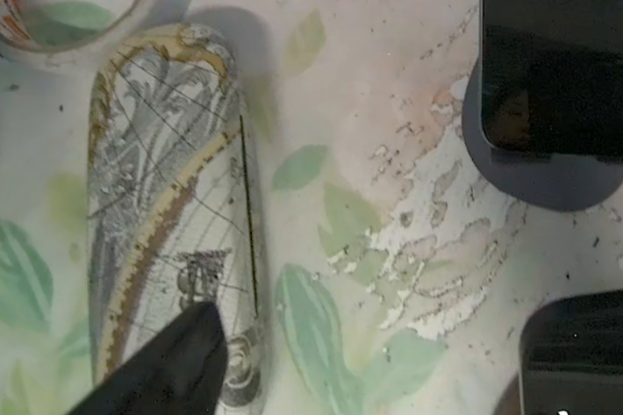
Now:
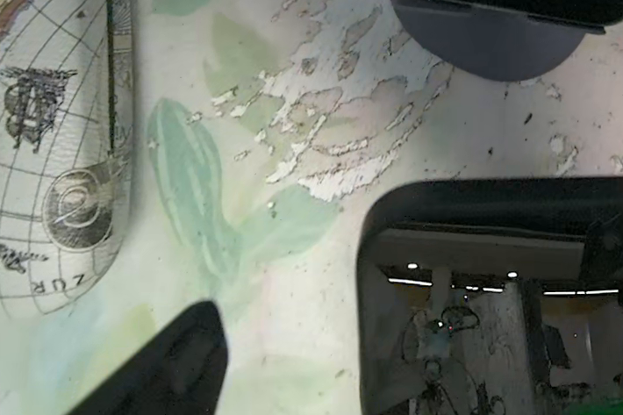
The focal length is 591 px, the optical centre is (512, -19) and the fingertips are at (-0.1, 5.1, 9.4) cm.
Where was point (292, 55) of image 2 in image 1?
[391, 211]
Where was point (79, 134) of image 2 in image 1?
[235, 304]
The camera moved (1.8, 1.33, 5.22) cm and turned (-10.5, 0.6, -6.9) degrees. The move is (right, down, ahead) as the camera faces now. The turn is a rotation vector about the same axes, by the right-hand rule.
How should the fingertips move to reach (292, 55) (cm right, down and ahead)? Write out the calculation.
Same point in image 1: (391, 211)
Lens distortion: small
Corrected for the turn = (391, 211) rotated by (10.5, -0.6, 6.9) degrees = (371, 79)
Shift in x = 371 - 292 = 79 px
Pixels from centre = 371 - 512 = -141 px
Depth = (focal length * move right - pixels from centre * move ahead) / shift = (591 * 1.8 - (-141) * 5.22) / 79 = (1063.8 - (-736.02)) / 79 = 1799.82 / 79 = 22.8 cm
Right of the camera: about -8.4 cm
Down from the camera: about 2.6 cm
Offset = (right, down, depth) - fingertips = (-8.4, 2.6, 22.8) - (-0.1, 5.1, 9.4) = (-8.3, -2.5, 13.4) cm
Between the fingers? no
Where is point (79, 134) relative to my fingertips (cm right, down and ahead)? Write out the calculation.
Same point in image 1: (235, 304)
Lens distortion: small
Corrected for the turn = (235, 304) rotated by (10.5, -0.6, 6.9) degrees = (220, 144)
Shift in x = 220 - 79 = 141 px
Pixels from centre = 220 - 512 = -292 px
Depth = (focal length * move right - pixels from centre * move ahead) / shift = (591 * 1.8 - (-292) * 5.22) / 141 = (1063.8 - (-1524.24)) / 141 = 2588.04 / 141 = 18.4 cm
Right of the camera: about -13.5 cm
Down from the camera: about 4.4 cm
Offset = (right, down, depth) - fingertips = (-13.5, 4.4, 18.4) - (-0.1, 5.1, 9.4) = (-13.4, -0.7, 9.0) cm
Between the fingers? no
